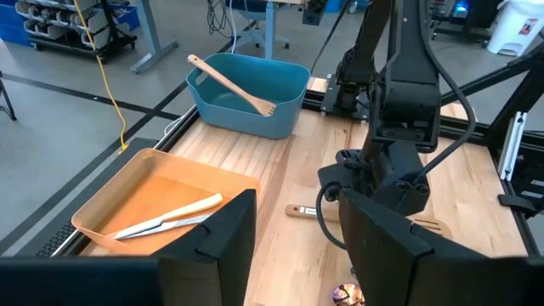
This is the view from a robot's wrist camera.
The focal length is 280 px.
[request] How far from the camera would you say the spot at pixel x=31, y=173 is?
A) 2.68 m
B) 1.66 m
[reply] B
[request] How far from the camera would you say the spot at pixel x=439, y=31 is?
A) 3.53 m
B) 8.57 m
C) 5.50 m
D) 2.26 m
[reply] A
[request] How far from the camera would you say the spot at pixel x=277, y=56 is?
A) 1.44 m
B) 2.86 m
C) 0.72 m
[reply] B
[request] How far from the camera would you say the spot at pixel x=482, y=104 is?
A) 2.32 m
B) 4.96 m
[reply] A
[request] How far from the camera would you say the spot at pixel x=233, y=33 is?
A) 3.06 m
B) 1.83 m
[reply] A
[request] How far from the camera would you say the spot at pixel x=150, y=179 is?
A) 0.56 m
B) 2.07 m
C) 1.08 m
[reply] A
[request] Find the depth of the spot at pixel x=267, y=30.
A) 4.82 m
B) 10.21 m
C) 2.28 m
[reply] C
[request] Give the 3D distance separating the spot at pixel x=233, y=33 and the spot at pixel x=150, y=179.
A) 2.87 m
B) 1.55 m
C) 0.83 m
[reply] A
